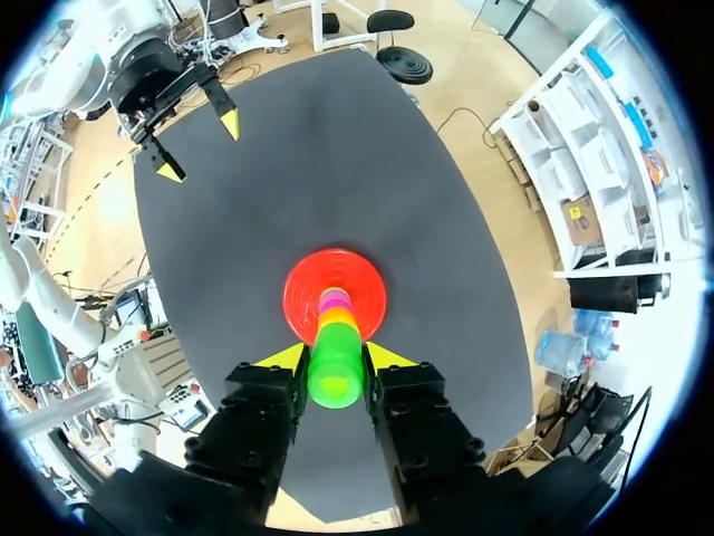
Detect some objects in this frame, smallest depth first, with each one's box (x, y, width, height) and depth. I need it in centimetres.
- red plate: [283, 248, 104, 97]; 37.9 cm
- cardboard box: [524, 185, 19, 27]; 112.1 cm
- cardboard box: [508, 159, 22, 26]; 115.2 cm
- cardboard box: [494, 134, 23, 29]; 118.2 cm

